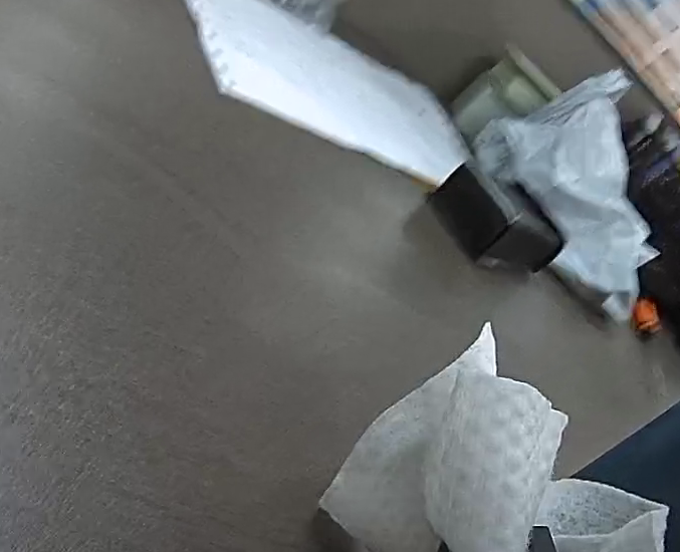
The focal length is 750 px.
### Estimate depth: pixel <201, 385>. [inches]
~6.7 inches.

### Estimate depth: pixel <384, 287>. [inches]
~10.6 inches.

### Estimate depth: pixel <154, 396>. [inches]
~6.2 inches.

